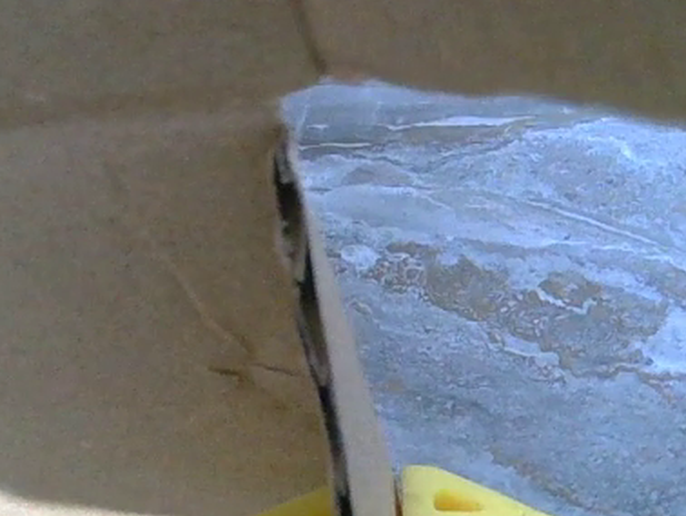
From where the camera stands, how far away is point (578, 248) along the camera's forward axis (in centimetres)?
30.0

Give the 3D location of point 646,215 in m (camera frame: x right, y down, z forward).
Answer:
(0.133, -0.019, 0.302)

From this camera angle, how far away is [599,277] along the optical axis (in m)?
0.289

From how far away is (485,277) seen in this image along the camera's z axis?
300 millimetres

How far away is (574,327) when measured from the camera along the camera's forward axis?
0.278 m

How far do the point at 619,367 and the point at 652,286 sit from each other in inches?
1.60

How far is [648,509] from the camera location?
0.235 meters

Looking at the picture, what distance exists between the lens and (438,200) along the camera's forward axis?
32.8 centimetres

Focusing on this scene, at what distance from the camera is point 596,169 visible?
32.2 cm

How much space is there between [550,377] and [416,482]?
19.5cm

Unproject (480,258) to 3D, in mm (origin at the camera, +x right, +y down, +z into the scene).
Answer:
(60, 0, 306)

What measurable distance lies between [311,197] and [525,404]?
14.3 cm

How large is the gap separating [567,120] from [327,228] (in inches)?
5.11

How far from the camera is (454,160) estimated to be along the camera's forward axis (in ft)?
1.118

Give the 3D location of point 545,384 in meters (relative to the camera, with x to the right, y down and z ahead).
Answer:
(0.077, 0.048, 0.267)

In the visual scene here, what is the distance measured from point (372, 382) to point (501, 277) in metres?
0.071

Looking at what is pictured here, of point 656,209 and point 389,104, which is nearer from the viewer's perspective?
point 656,209

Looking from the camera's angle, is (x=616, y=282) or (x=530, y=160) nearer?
(x=616, y=282)

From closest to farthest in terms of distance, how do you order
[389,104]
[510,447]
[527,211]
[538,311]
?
[510,447]
[538,311]
[527,211]
[389,104]

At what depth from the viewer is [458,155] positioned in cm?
34.3

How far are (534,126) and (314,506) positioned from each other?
0.296m

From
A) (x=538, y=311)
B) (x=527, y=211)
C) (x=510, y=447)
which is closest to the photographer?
(x=510, y=447)
